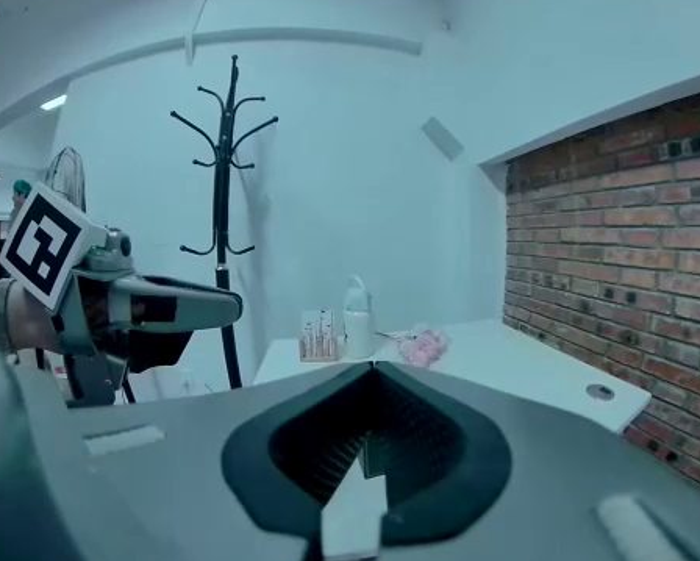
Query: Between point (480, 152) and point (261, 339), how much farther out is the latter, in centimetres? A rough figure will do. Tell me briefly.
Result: The range offset of point (261, 339) beyond point (480, 152) is 24 centimetres.
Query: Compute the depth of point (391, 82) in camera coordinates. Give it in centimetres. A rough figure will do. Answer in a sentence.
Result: From where the picture was taken, point (391, 82) is about 90 centimetres away.
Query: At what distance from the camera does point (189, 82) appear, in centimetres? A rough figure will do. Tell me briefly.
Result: The image puts point (189, 82) at a depth of 81 centimetres.
